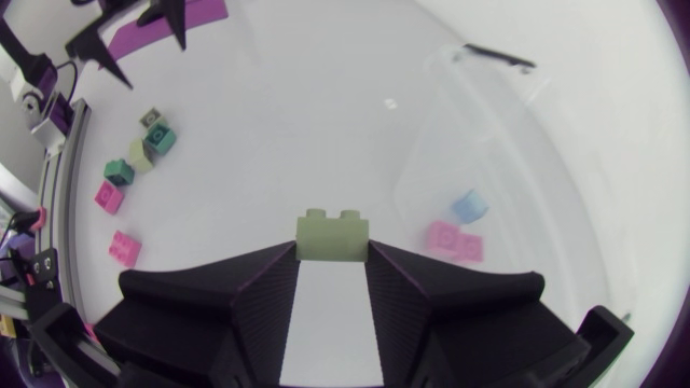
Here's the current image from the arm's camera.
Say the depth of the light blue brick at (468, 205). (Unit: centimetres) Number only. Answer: 14.6
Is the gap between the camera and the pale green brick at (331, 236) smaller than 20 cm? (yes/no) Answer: yes
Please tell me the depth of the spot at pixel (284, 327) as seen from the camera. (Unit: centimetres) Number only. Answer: 7.9
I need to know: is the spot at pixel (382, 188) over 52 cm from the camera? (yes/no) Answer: no
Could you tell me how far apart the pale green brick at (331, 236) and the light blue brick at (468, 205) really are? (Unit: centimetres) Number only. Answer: 10.1
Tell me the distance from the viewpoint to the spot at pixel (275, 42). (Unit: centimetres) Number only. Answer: 38.4
